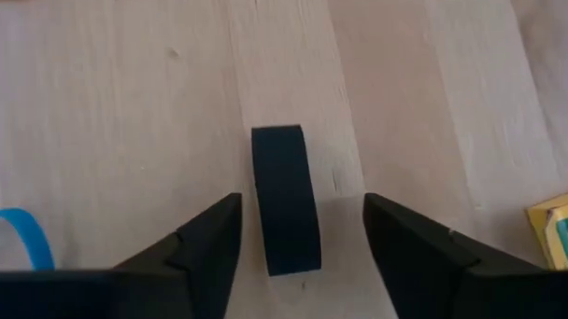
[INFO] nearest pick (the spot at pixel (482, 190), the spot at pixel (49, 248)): the spot at pixel (49, 248)
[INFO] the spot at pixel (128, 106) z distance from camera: 12.1 cm
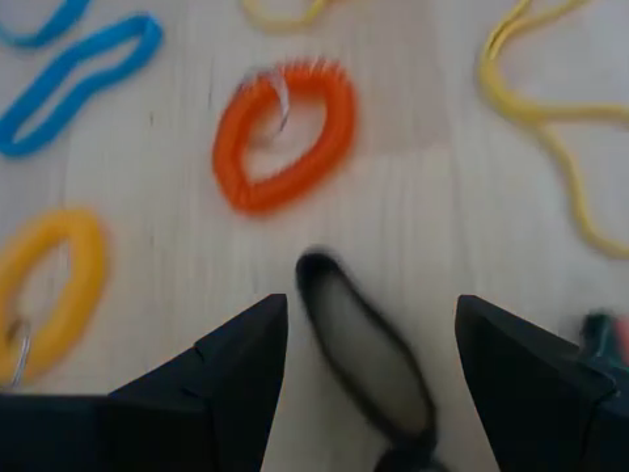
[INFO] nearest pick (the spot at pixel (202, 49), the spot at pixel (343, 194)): the spot at pixel (343, 194)
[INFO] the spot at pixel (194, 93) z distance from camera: 16.1 cm
